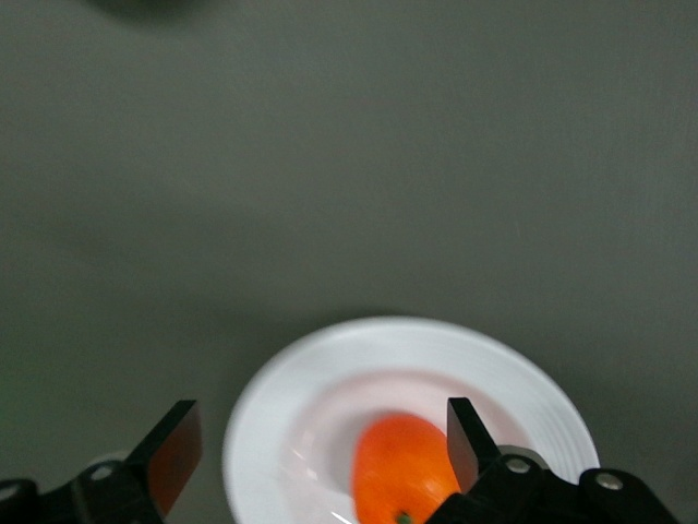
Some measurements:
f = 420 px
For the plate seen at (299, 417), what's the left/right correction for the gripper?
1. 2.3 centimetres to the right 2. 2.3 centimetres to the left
2. 2.3 centimetres to the left
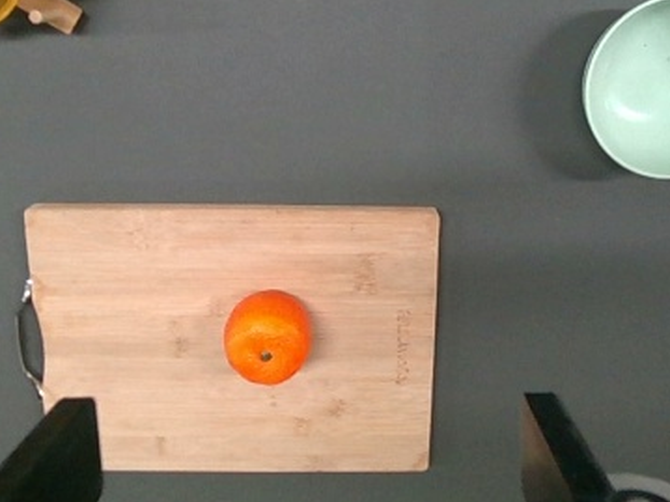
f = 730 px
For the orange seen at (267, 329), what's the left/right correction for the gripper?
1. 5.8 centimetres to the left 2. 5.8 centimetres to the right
1. 5.8 centimetres to the left
